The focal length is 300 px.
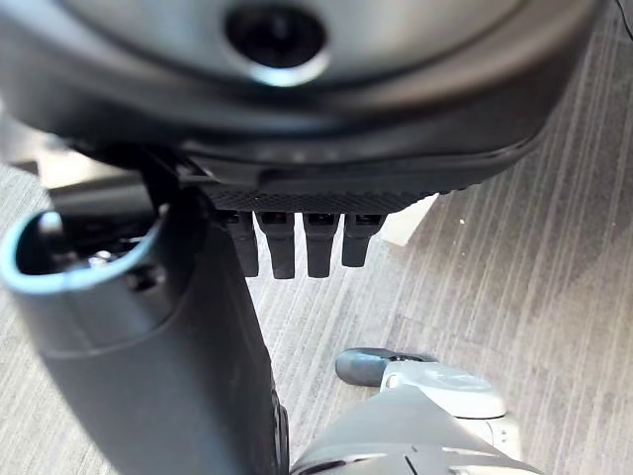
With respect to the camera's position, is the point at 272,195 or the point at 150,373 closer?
the point at 150,373

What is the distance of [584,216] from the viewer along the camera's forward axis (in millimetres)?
558

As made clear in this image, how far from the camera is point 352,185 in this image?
0.065 meters

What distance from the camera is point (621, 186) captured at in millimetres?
554

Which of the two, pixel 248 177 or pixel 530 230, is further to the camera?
pixel 530 230

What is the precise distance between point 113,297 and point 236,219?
2.56 inches

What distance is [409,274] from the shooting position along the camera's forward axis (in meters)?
0.588

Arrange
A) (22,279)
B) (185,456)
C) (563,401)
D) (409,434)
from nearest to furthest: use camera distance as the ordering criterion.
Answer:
(22,279) → (185,456) → (409,434) → (563,401)

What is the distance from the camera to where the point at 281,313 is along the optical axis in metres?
0.623

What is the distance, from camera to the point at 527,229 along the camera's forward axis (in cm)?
57.0

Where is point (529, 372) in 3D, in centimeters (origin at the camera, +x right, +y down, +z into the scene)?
(38.3, 22.3, 53.3)

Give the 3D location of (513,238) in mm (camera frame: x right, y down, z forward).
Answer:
(378, -16, 570)

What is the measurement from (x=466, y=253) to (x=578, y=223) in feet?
0.686

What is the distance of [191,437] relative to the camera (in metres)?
0.064

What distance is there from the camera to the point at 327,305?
0.606 m

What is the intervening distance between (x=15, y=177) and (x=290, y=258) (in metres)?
1.112

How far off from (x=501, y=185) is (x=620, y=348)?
1.154 ft

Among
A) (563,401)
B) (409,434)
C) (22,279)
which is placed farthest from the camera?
(563,401)

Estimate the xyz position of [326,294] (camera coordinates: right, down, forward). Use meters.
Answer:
(0.023, 0.096, 0.610)

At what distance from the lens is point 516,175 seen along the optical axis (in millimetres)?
588

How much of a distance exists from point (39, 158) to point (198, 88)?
2.8cm

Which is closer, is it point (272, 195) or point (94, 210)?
point (94, 210)

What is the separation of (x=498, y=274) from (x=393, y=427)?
1.587ft
